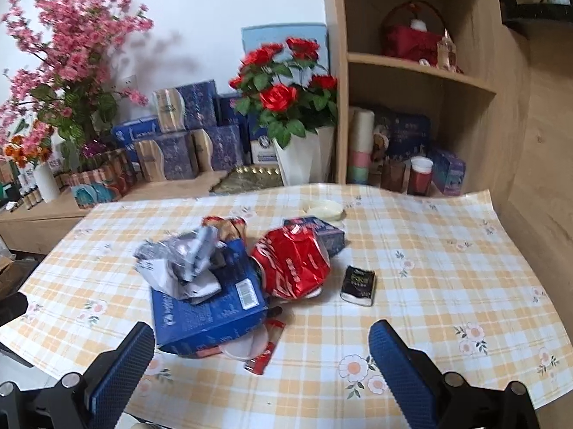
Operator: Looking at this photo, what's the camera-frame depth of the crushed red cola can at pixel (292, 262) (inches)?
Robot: Roughly 14.3 in
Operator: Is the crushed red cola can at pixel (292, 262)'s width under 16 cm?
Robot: Yes
